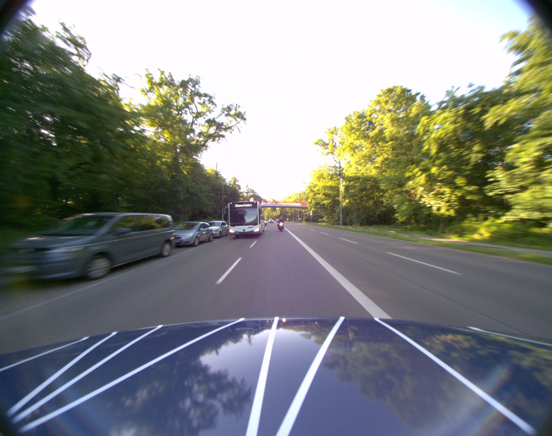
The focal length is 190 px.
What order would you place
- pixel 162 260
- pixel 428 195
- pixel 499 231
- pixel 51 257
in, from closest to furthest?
pixel 51 257 < pixel 162 260 < pixel 499 231 < pixel 428 195

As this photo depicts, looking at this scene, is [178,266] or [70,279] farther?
[178,266]

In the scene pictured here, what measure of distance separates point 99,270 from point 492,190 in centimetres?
2259

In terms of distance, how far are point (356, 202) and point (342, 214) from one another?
347cm

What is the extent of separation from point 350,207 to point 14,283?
118ft

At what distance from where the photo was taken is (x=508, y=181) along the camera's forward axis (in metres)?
11.5

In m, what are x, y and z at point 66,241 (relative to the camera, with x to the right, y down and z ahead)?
(-5.60, 0.55, 5.15)

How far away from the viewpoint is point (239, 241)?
14328mm

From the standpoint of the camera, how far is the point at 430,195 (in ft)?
48.7

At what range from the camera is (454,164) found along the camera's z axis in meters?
15.1

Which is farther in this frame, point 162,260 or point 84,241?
point 162,260

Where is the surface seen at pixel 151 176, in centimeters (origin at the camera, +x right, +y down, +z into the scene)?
(-908, -316, 1408)

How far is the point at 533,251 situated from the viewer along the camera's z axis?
870 centimetres

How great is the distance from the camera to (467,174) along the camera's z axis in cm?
1350

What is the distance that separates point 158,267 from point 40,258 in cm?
300

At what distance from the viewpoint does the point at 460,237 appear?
13281 millimetres

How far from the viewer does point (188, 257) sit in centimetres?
889

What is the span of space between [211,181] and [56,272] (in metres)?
30.3

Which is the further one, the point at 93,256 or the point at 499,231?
the point at 499,231

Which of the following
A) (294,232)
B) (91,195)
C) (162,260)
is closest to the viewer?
(162,260)

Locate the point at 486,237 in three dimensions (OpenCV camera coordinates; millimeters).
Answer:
(12940, 1042, 11953)

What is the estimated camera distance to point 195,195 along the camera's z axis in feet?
62.4

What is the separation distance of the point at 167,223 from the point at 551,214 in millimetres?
18953
